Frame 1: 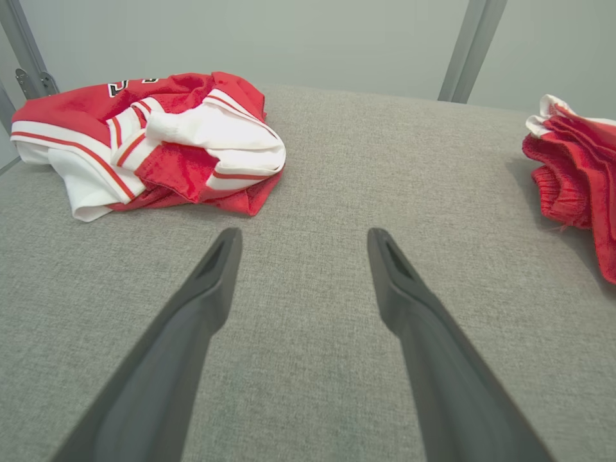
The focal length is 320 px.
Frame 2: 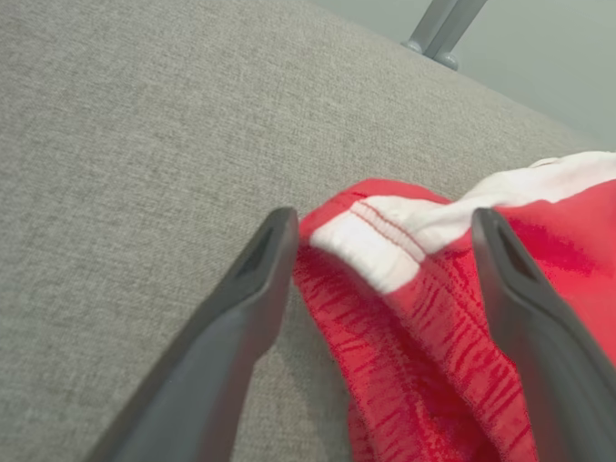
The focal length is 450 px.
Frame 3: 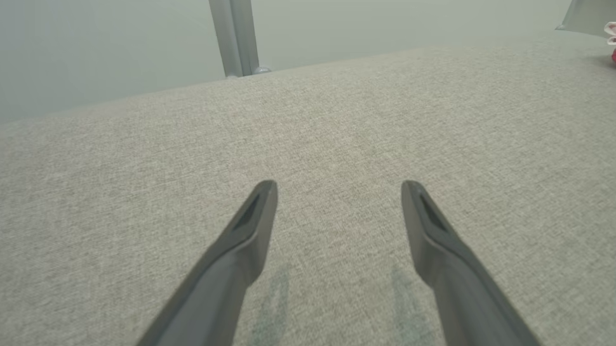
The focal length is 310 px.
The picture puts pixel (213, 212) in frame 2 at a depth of 15.3 centimeters.
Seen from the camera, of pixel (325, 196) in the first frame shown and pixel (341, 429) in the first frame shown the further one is pixel (325, 196) in the first frame shown.
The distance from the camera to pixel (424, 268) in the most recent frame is 8.2 centimeters.
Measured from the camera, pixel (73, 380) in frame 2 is 11.4 centimeters away.
